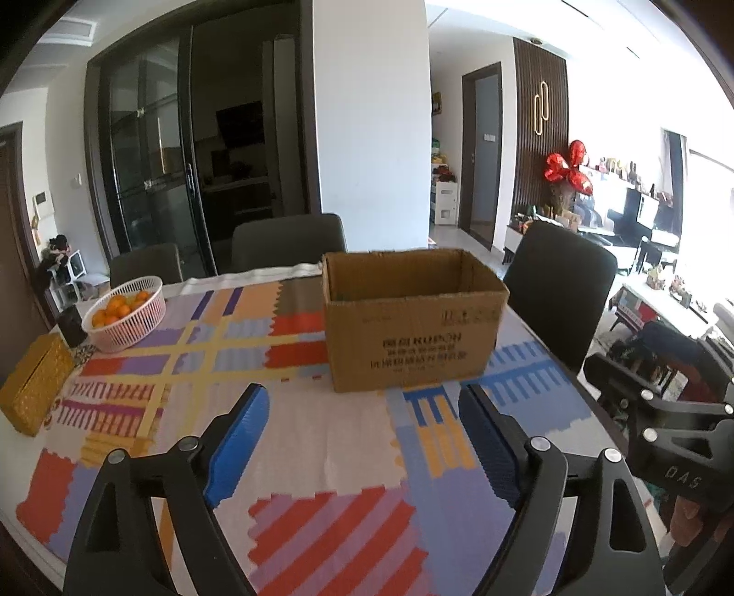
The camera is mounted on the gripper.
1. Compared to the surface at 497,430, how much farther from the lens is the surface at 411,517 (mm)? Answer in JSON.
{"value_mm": 155}
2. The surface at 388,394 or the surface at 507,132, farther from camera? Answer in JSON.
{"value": "surface at 507,132"}
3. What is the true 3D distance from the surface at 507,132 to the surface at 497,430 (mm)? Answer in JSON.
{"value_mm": 2896}
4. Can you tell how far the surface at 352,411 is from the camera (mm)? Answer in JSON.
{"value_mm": 363}
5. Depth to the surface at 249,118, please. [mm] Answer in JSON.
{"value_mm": 1981}
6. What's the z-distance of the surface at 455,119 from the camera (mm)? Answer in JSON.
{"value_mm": 2940}
